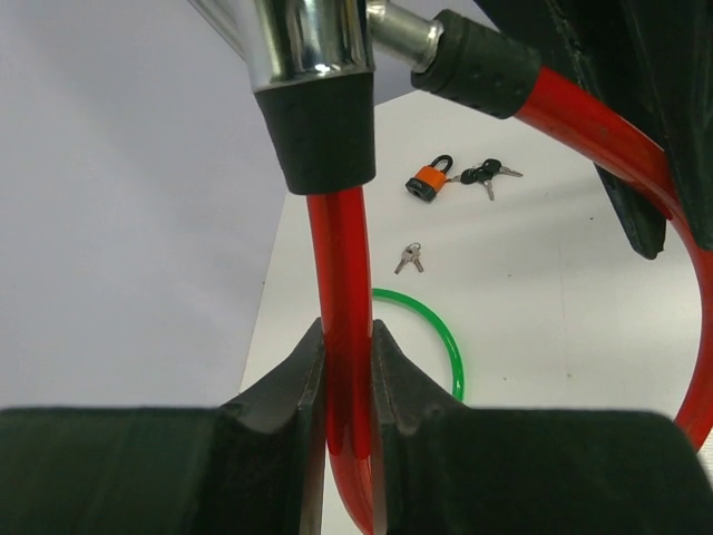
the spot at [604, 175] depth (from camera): 14.1 centimetres.
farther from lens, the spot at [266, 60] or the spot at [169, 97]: The spot at [169, 97].
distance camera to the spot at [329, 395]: 11.4 centimetres.
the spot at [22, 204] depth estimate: 44.6 centimetres.
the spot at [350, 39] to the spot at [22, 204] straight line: 50.9 centimetres.
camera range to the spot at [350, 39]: 7.7 centimetres.
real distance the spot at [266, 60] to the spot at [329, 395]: 8.0 centimetres.
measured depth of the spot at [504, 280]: 50.3 centimetres.
